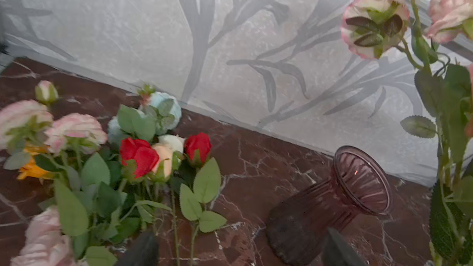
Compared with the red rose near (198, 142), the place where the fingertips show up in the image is lower.
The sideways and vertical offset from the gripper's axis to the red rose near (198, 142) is 7.2 cm left and 20.6 cm down.
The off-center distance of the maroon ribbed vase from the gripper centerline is 13.0 cm right.
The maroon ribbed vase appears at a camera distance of 37.6 cm.
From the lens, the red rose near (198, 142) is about 49.1 cm away.
